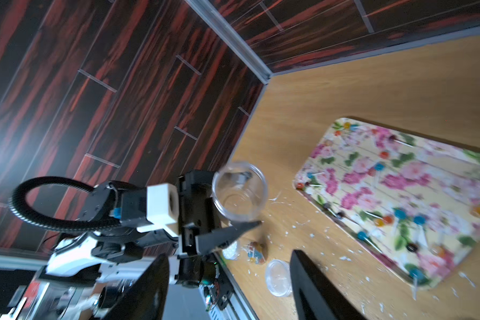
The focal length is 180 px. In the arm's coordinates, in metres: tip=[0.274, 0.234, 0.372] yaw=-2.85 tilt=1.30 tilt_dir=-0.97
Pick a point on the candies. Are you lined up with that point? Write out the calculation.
Candies: pixel (400, 214)
Going straight down, the gripper lands at: (398, 302)
Error right in the picture ≈ 0.061 m
Error up in the picture ≈ 0.113 m
Picture right, in the arm's axes = (cos(yaw), sin(yaw)) = (cos(-2.85), sin(-2.85)) = (-0.958, -0.287)
Picture up, in the arm's axes = (-sin(yaw), cos(yaw)) = (0.287, -0.958)
Move = error right × picture right + error up × picture up = 0.061 × (-0.958, -0.287) + 0.113 × (0.287, -0.958) = (-0.026, -0.126) m
Target = tip + move = (0.274, 0.234) + (-0.026, -0.126) = (0.248, 0.108) m
Distance to move = √((-0.026)² + (-0.126)²) = 0.129 m
Lined up (within 0.02 m)? 0.129 ≥ 0.02, so no
